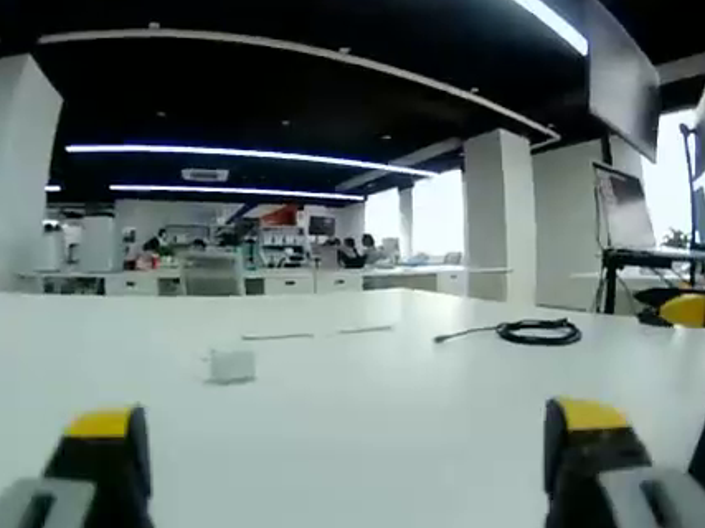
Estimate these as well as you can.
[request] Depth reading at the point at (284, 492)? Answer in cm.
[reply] 17
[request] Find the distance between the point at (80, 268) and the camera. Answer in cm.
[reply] 197
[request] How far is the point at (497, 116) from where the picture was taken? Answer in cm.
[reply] 407
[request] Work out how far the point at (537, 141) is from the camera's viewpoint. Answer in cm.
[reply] 459
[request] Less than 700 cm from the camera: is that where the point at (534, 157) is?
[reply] yep
